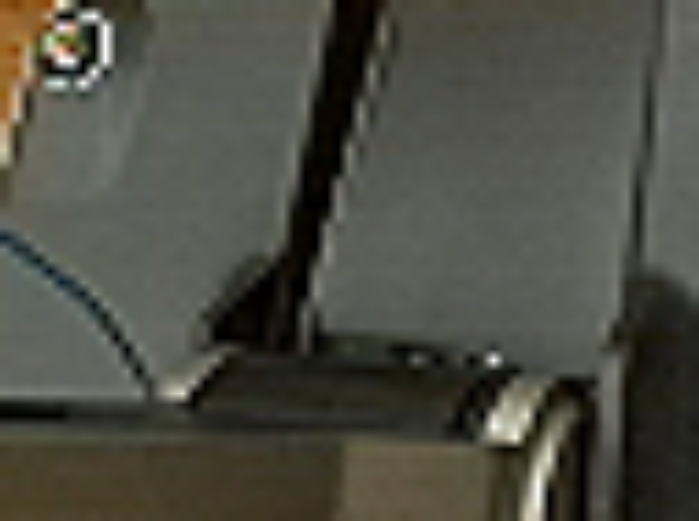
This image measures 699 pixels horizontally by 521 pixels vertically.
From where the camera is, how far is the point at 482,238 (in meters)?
0.515

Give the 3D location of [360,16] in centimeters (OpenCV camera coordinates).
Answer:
(0.8, -14.2, 58.5)

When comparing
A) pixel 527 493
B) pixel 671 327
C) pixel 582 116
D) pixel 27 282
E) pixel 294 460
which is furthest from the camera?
pixel 27 282

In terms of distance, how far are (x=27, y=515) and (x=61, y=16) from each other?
1.727ft

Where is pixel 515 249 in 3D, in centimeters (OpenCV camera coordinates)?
(8.5, -0.6, 50.2)

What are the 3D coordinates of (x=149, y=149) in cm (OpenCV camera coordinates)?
(-11.3, -6.5, 60.7)

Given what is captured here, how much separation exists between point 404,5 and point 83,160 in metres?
0.214

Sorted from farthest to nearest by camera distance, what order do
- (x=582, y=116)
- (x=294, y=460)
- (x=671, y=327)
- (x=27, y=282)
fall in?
(x=27, y=282), (x=582, y=116), (x=671, y=327), (x=294, y=460)

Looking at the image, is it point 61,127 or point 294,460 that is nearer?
point 294,460

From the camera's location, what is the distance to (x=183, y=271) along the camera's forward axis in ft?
1.857

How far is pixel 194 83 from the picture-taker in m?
0.604

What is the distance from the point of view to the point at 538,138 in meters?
0.520

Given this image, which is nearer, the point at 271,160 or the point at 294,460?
the point at 294,460

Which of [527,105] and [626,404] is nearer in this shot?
[626,404]

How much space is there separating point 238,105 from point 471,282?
0.175 meters

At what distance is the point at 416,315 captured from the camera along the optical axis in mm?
518

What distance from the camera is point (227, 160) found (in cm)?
57.4

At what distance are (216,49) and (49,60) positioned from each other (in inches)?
4.64

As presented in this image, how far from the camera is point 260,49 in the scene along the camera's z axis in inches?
23.07

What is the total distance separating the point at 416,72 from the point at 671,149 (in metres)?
0.185

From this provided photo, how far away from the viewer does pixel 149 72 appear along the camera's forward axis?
62.4cm

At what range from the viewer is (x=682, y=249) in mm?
422

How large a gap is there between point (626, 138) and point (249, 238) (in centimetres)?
20.6
